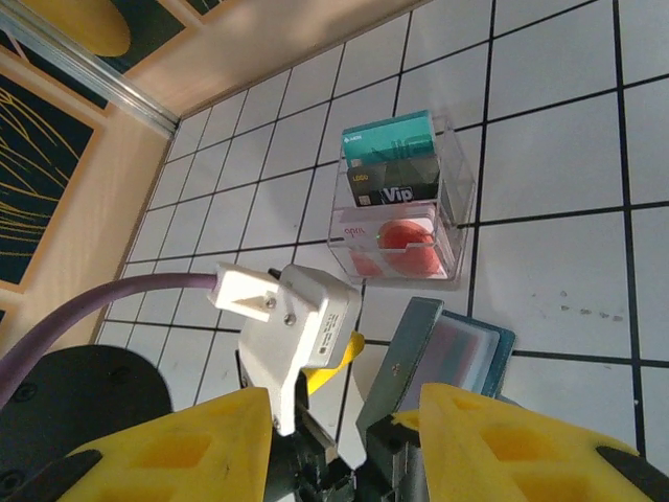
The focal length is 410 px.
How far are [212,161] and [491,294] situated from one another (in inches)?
19.67

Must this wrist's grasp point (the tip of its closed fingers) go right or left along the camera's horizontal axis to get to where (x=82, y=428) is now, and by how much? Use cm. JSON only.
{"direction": "left", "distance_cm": 7.9}

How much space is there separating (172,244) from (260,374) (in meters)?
0.481

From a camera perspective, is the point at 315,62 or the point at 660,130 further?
the point at 315,62

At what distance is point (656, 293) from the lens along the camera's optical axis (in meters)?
0.241

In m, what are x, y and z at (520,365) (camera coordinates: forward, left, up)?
(0.271, -0.123, -0.073)

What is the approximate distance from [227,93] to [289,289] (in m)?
0.629

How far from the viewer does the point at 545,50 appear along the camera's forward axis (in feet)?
1.163

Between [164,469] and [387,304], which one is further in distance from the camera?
[387,304]

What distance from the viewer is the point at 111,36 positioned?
68.7 centimetres

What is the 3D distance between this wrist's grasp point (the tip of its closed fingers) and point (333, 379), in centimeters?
27.3

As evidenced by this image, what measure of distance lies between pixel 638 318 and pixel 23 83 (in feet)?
2.909

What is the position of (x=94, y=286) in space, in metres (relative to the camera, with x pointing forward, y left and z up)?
(0.743, 0.434, -0.056)

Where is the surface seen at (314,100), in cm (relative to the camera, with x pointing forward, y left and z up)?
(54.4, 2.6, 20.4)

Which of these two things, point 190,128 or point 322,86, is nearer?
point 322,86

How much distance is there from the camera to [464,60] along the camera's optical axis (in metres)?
0.408

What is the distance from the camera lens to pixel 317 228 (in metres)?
0.443

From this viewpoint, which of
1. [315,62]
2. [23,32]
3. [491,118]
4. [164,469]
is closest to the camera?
[164,469]

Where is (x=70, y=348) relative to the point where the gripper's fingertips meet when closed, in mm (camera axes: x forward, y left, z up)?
(48, 93, 2)

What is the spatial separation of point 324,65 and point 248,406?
0.563m

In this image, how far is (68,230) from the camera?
0.717 meters

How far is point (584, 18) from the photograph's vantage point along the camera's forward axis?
0.343 meters

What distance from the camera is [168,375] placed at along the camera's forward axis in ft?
1.651

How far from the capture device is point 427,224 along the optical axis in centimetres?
29.8

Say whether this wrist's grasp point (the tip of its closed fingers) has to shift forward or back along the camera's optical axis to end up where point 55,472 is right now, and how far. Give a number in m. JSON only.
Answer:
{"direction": "back", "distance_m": 0.034}

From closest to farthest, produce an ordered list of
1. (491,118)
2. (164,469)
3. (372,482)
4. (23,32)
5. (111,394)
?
(164,469) → (111,394) → (372,482) → (491,118) → (23,32)

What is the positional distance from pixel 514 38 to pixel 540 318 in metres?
0.267
